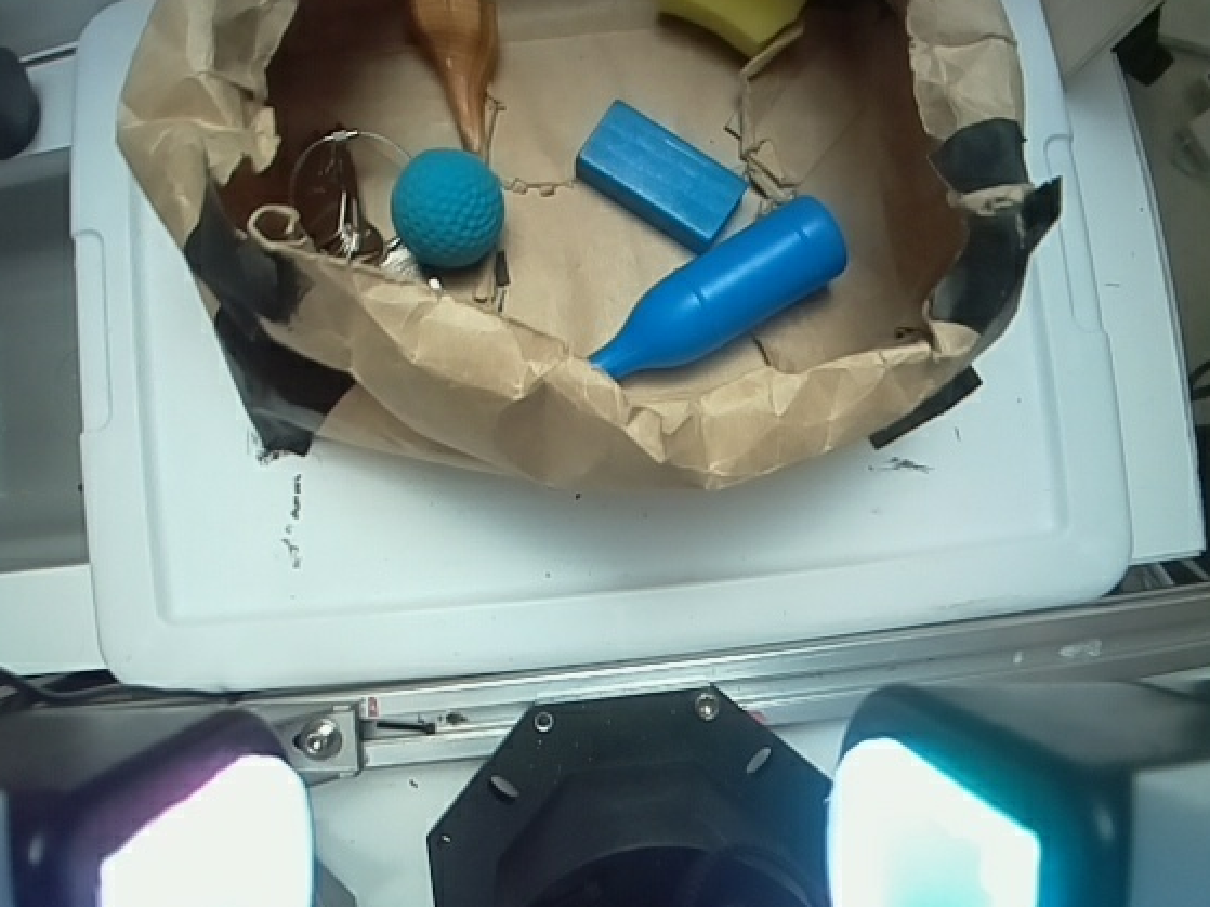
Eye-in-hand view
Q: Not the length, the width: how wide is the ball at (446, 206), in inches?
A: roughly 1.6 in
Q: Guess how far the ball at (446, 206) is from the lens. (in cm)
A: roughly 25.5 cm
